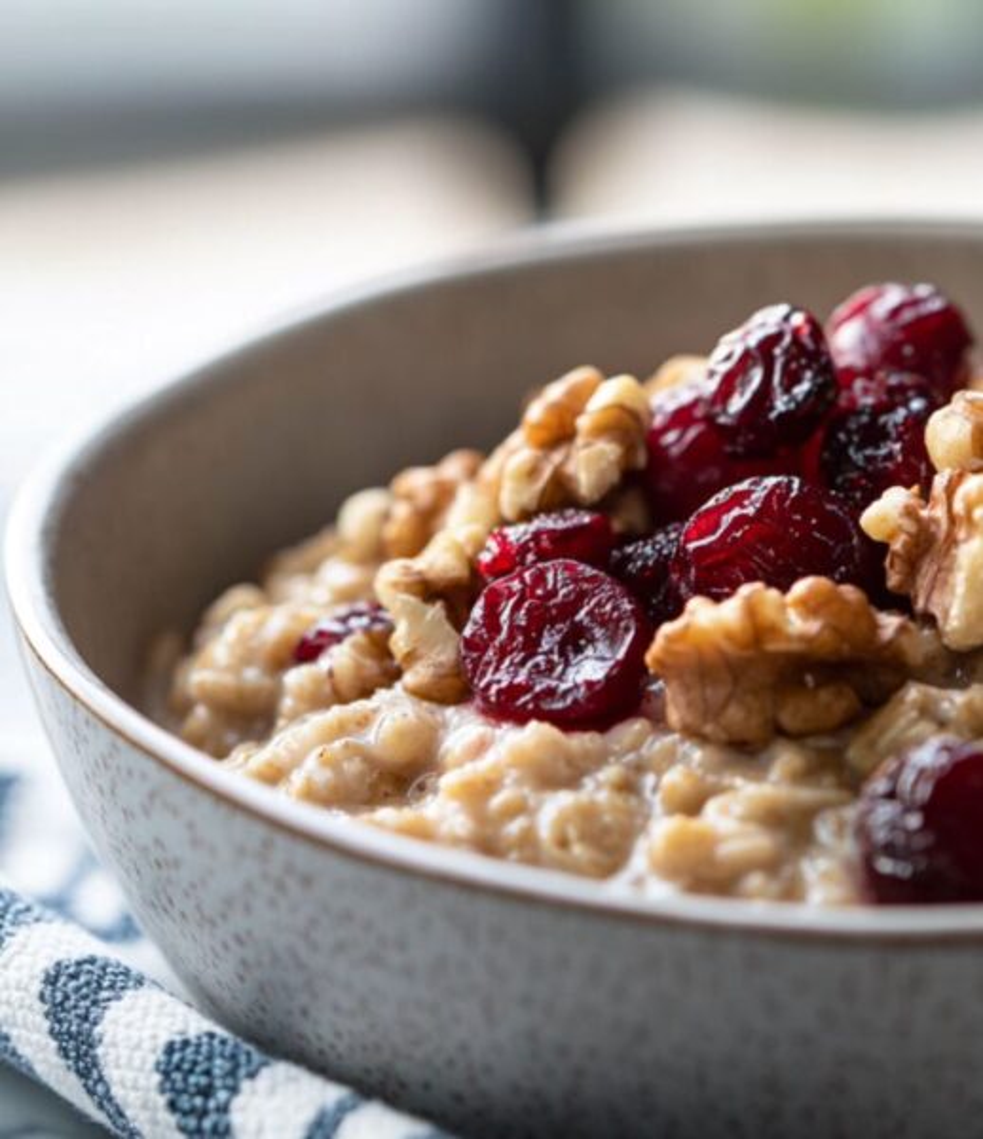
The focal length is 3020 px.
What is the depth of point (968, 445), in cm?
30.4
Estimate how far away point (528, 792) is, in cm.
29.0
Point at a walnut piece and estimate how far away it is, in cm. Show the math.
Position in the image: (780, 661)
Edges: (659, 676), (923, 642)
Size in the image = sqrt((923 - 659)^2 + (676 - 642)^2) = 266 px
True size: about 2.6 cm
Depth = focal length * true size / size in the image = 3020 * 2.6 / 266 = 29.5 cm
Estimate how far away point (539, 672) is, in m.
0.305
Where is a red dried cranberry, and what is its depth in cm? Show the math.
Position in the image: (769, 540)
Edges: (680, 549), (860, 530)
Size in the image = sqrt((860 - 680)^2 + (549 - 530)^2) = 181 px
True size: about 1.8 cm
Depth = focal length * true size / size in the image = 3020 * 1.8 / 181 = 30.0 cm
